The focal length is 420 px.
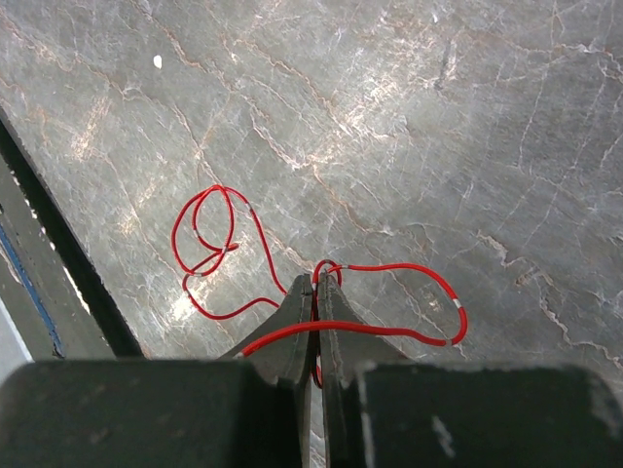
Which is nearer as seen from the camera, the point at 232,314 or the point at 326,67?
the point at 326,67

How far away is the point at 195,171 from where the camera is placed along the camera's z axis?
0.752ft

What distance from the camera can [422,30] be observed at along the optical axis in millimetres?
153

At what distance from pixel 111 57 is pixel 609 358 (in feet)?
0.942

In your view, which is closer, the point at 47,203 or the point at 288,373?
the point at 288,373

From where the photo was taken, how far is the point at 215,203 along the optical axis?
8.88 inches

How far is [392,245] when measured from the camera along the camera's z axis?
0.174 metres

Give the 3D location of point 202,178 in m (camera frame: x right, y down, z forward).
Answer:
(-0.058, -0.030, 0.227)

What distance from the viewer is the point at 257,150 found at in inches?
8.03

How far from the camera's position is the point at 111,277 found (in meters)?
0.292

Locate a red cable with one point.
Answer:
(211, 244)

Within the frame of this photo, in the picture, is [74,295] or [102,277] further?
[74,295]

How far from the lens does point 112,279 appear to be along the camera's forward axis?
0.958 feet

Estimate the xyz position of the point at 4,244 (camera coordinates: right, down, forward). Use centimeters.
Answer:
(-26.6, 0.9, 36.7)

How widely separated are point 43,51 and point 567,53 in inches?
12.39

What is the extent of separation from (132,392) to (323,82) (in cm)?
16.5

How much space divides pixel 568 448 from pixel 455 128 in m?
0.139

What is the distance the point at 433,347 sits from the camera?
172mm
